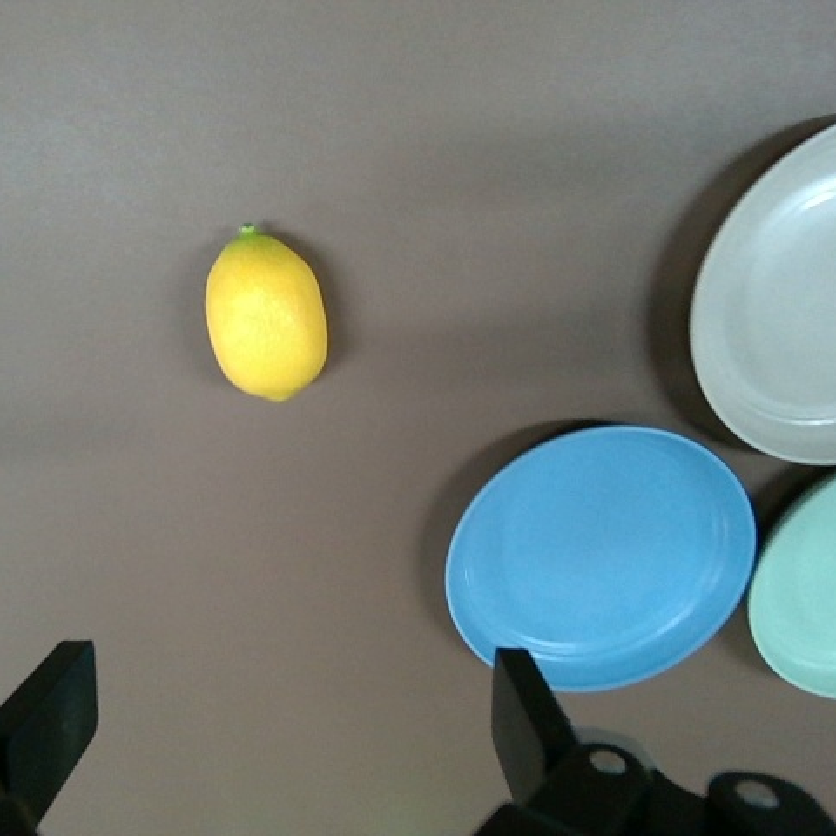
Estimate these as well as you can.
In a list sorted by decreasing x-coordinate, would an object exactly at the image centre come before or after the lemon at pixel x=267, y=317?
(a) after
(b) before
(b) before
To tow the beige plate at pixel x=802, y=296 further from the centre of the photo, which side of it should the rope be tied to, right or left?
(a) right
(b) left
(a) right
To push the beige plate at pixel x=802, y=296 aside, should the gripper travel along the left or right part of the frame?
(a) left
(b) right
(b) right
